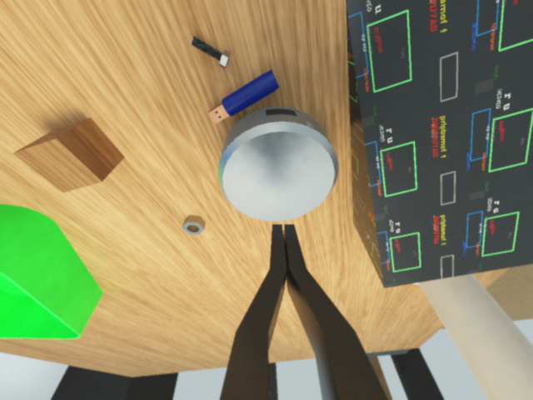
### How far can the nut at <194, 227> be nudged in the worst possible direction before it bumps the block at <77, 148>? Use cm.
8

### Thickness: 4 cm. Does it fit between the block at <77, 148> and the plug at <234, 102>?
Yes

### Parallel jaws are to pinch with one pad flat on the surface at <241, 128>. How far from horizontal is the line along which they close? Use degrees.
0

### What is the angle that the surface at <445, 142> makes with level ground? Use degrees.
21

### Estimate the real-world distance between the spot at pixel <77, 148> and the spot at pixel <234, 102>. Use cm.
10

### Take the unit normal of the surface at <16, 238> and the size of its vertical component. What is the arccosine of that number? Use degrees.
90

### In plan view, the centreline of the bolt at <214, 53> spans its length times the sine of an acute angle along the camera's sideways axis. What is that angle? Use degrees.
59

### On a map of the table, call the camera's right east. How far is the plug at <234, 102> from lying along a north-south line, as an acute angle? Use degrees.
65

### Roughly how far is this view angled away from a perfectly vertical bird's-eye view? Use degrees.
43

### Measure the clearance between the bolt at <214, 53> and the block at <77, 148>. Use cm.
9

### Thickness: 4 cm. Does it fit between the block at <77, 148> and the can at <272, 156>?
Yes

